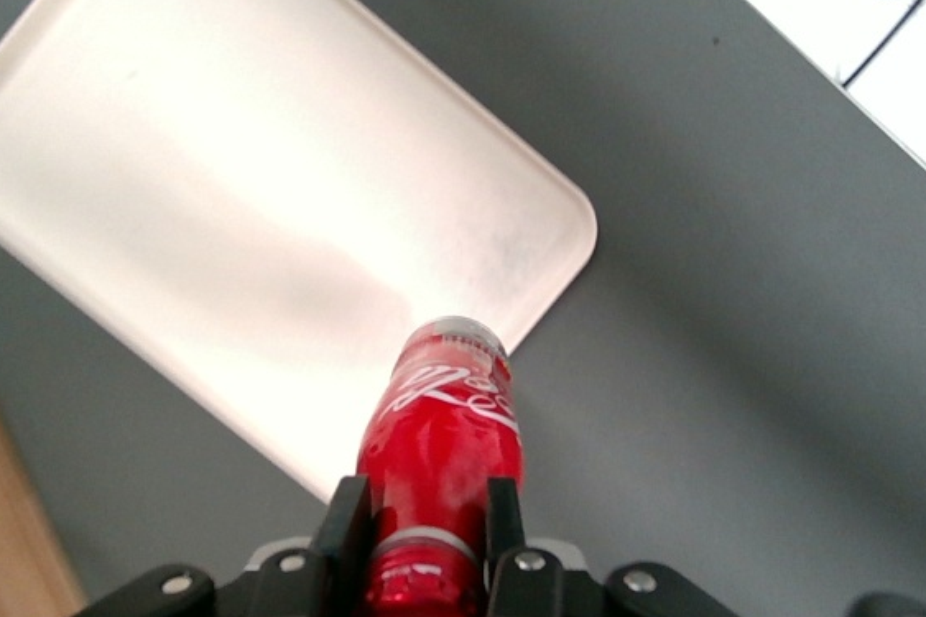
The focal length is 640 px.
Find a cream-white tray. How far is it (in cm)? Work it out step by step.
Location: (196, 137)
Opposite edges: (134, 349), (390, 31)
Apparent size = sqrt((390 - 134)**2 + (349 - 31)**2) = 408 px
Physical size ~ 27.2 cm
Depth = focal length * physical size / apparent size = 640 * 27.2 / 408 = 42.7 cm
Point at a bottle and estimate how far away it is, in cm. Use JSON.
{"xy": [441, 435], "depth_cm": 15.8}
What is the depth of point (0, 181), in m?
0.411
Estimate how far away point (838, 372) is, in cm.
44.5
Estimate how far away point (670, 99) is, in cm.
42.7
